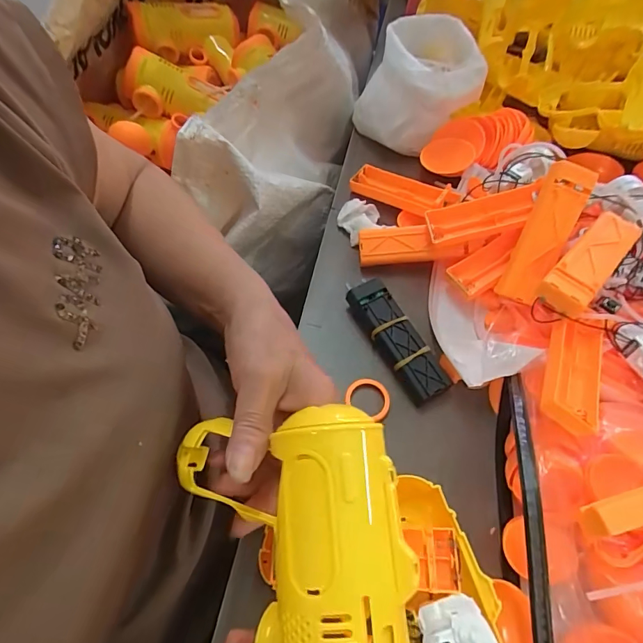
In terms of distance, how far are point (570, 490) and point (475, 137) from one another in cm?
34.8

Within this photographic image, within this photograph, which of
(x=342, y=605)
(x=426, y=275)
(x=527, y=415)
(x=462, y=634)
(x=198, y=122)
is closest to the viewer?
(x=342, y=605)

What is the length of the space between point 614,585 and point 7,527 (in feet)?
0.940

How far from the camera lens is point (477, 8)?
0.520 metres

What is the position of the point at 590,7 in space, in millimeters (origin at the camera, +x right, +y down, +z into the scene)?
(289, -337, 438)

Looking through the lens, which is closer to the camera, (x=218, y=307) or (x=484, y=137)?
(x=218, y=307)

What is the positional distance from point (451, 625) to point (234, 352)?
0.191 metres

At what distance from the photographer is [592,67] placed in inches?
18.25

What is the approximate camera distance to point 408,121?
1.393 feet

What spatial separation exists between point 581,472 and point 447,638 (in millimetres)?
126

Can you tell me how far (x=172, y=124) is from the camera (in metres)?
0.499

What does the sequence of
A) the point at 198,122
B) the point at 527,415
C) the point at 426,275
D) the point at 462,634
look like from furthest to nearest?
1. the point at 426,275
2. the point at 198,122
3. the point at 527,415
4. the point at 462,634

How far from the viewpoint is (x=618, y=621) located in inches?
9.04

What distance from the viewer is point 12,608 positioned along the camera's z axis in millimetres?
149

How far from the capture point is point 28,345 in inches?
6.26

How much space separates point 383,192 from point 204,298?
236 millimetres

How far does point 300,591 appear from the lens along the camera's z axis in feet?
0.554

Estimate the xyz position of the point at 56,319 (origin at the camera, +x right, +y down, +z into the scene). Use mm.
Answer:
(-111, -1, 170)

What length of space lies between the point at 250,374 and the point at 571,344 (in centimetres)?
22.7

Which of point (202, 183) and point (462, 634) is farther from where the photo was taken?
point (202, 183)

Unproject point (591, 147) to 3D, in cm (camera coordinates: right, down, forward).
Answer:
(29.4, -18.9, 44.4)

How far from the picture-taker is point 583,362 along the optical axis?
288mm

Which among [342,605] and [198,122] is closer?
[342,605]
